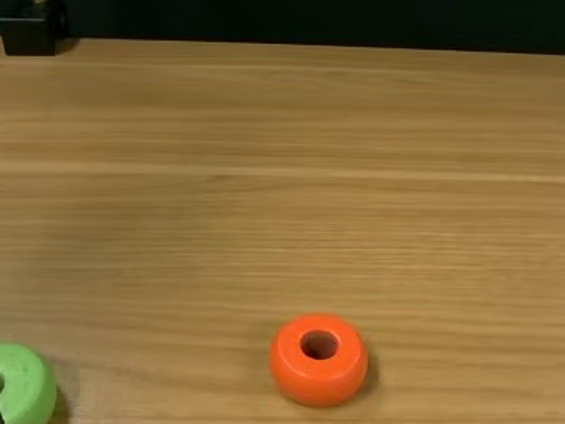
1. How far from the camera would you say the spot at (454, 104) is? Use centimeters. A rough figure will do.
51 centimeters.
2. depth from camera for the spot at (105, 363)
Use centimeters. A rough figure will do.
28 centimeters.
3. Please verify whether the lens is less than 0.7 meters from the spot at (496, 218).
Yep.
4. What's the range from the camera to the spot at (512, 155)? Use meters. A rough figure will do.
0.45 meters.
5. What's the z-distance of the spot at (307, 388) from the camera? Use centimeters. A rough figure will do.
26 centimeters.
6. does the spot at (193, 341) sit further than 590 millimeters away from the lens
Nope.
